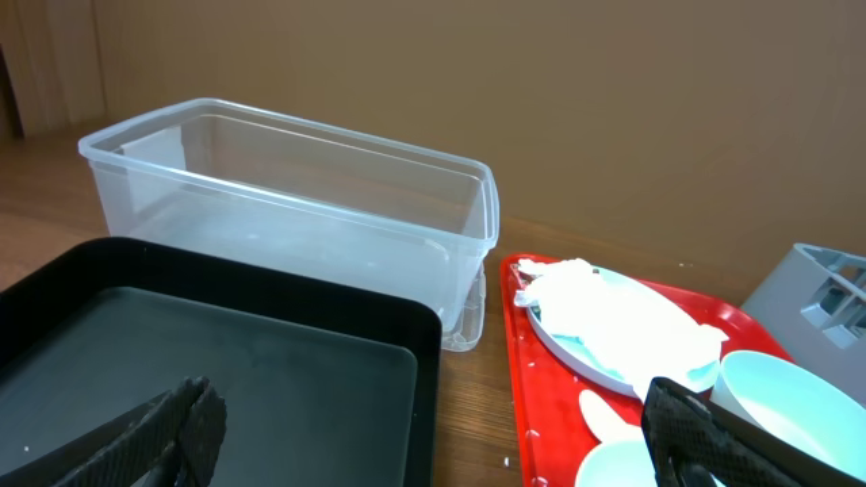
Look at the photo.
Relative to where the hand is now, is the plate at (582, 355) left or right?
Right
Distance from the jaw tips to the plate at (582, 355) along the approach axis?
Approximately 9.0 in
